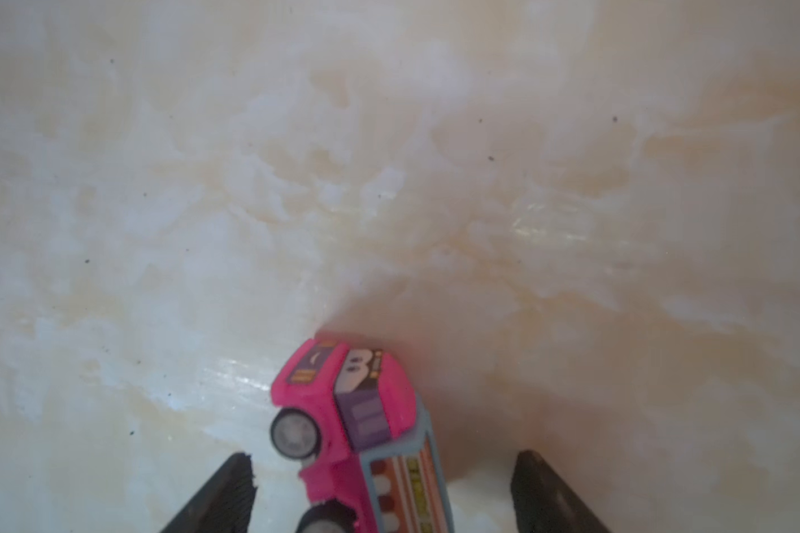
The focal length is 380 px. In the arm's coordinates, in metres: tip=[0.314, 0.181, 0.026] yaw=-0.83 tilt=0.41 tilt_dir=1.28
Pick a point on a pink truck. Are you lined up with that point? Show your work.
Pink truck: pixel (352, 426)
Spot straight below the gripper: (378, 471)
Error right in the picture ≈ -0.004 m
Error up in the picture ≈ 0.017 m
Picture right, in the arm's axes = (cos(yaw), sin(yaw)) = (cos(-0.83), sin(-0.83)) = (0.675, -0.738)
Picture up, in the arm's axes = (-sin(yaw), cos(yaw)) = (0.738, 0.675)
Move = error right × picture right + error up × picture up = -0.004 × (0.675, -0.738) + 0.017 × (0.738, 0.675) = (0.010, 0.014) m
Goal = tip + move = (0.314, 0.181) + (0.010, 0.014) = (0.324, 0.195) m
Distance to move = √(0.010² + 0.014²) = 0.017 m
Lined up (within 0.02 m)? 0.017 < 0.02, so yes
